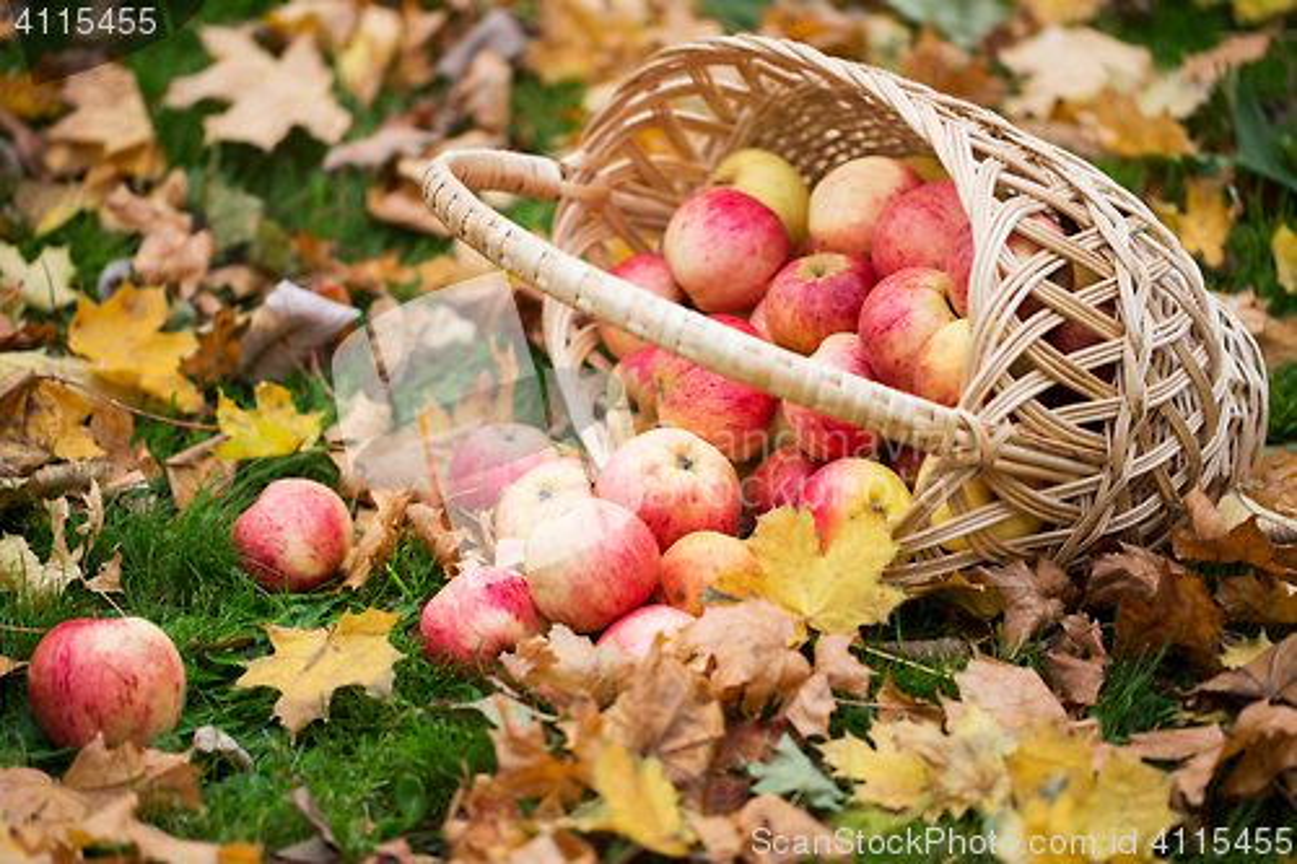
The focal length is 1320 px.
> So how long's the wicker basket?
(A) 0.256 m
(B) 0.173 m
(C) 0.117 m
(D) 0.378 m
D
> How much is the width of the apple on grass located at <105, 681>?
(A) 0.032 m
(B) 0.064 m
B
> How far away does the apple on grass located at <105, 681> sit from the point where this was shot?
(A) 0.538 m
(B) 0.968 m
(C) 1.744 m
A
